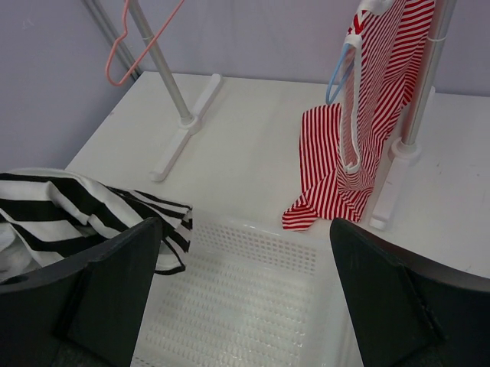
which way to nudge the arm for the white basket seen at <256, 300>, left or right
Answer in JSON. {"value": "right"}
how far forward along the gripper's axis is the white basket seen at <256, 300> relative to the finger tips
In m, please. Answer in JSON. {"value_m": 0.099}
